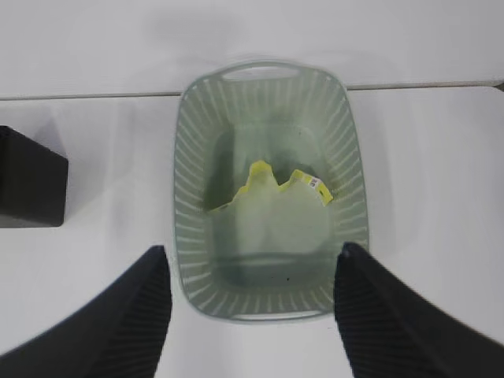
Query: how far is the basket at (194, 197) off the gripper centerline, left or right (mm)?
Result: Left by 48 mm.
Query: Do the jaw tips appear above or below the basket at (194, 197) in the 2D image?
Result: Below.
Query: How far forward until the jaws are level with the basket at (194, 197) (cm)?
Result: Roughly 21.8 cm.
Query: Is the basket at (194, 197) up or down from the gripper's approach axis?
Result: Down.
